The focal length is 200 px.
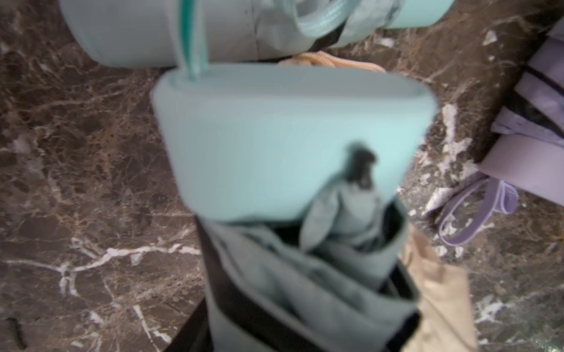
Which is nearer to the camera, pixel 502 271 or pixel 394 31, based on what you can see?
pixel 394 31

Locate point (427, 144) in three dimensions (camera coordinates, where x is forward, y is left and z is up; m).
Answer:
(0.125, -0.089, 0.018)

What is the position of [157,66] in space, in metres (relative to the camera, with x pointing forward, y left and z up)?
(0.102, 0.065, 0.054)

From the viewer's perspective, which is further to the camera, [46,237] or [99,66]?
[46,237]

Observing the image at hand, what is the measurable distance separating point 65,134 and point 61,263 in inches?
3.86

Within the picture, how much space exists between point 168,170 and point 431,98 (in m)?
0.16

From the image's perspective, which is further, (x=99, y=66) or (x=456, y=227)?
(x=456, y=227)

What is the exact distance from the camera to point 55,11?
100 mm

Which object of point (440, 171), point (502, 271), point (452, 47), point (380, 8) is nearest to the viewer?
point (380, 8)

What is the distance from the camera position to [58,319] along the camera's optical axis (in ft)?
0.54

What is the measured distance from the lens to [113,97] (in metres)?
0.11

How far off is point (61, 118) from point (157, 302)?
0.461 ft

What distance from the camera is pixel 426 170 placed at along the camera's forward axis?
0.13 m

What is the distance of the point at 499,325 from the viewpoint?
17.3 centimetres

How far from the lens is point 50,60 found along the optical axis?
10.6cm

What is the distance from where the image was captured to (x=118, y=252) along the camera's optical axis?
146 mm

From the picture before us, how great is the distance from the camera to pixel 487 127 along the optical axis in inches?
4.82

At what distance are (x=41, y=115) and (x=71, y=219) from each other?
0.07 m

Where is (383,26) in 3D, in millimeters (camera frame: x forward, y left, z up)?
(99, -49, 69)

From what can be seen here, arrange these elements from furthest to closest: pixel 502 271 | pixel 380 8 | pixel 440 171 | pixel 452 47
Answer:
pixel 502 271
pixel 440 171
pixel 452 47
pixel 380 8

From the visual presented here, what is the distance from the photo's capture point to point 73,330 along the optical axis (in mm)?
169

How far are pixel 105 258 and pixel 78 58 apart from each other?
0.13m

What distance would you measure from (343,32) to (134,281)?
0.691ft
